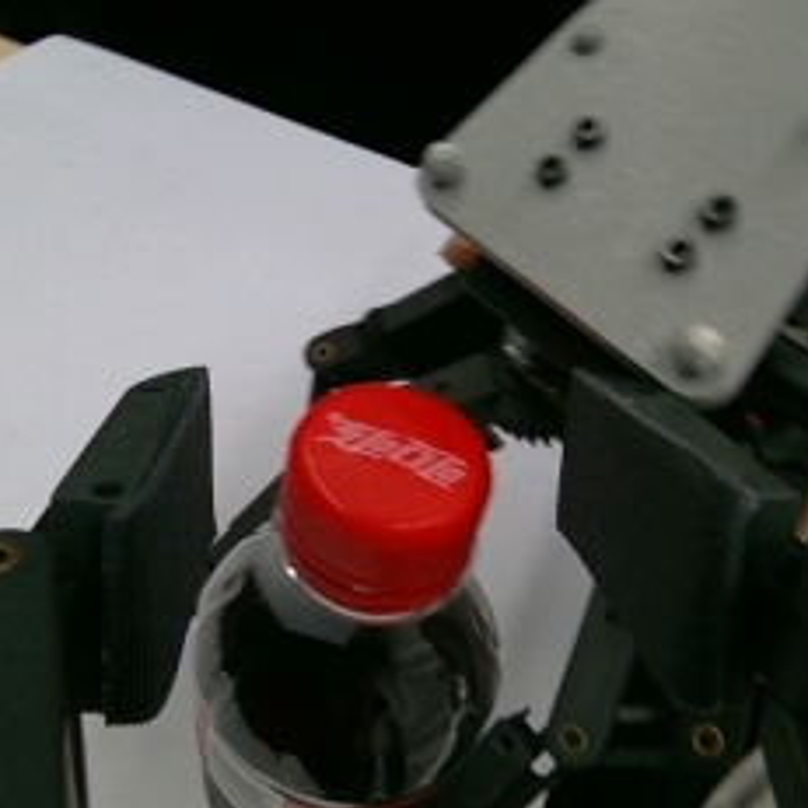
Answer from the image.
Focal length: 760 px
**Question:** What's the camera's distance to the red cap at pixel <386, 501> in mm?
**Answer:** 107 millimetres

**Question:** What's the minimum gripper opening that fits around the red cap at pixel <386, 501> in mm?
**Answer:** 29 millimetres

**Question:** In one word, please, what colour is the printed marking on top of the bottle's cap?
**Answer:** White

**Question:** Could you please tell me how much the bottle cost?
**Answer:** I'm sorry, but the photo doesn't show what the bottle cost.

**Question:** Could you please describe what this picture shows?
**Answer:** A clear plastic bottle of dark liquid with a red cap stands between the open black jaws of a gripper, with a metal plate and a white surface behind it.

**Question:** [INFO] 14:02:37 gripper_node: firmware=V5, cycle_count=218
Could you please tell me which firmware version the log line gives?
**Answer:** Firmware version V5.

